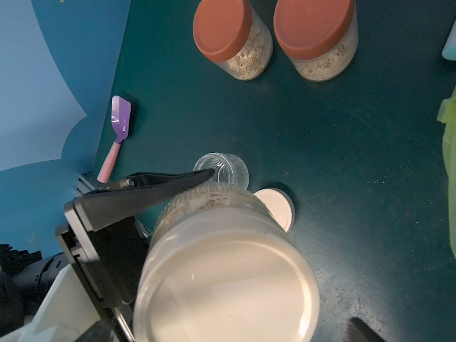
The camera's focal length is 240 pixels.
A curtain drawn sideways across the camera's view hides the jar @ [233, 40] sooner than the lid @ [312, 21]. Was it drawn from the left or right?
Left
Hit the lid @ [312, 21] sideways toward the nearest side edge of the frame. Which way is that, right or left?
Right
